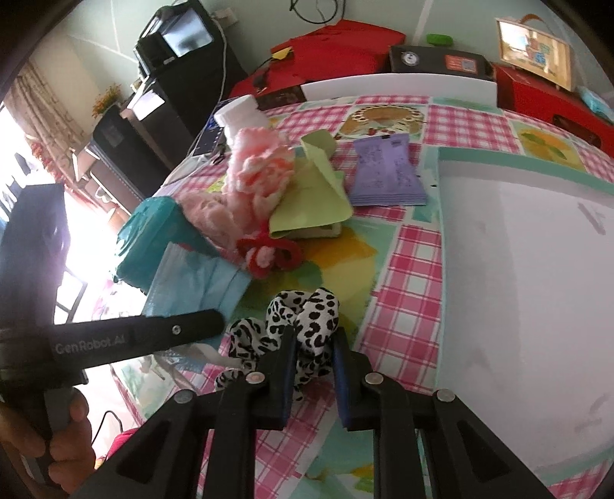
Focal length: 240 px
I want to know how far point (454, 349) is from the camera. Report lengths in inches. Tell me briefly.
Looking through the camera, point (454, 349) is about 4.0in away.
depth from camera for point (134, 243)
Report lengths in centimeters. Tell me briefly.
Point (134, 243) appears at a camera distance of 14.3cm.
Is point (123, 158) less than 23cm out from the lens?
No.
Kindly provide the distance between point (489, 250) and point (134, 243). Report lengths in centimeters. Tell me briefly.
Measured point to point, point (489, 250) and point (134, 243) are 25.4cm apart.
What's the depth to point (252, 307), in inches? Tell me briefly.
The estimated depth of point (252, 307) from the camera is 6.8in.
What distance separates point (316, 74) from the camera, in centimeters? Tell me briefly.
The depth of point (316, 74) is 41.7cm.
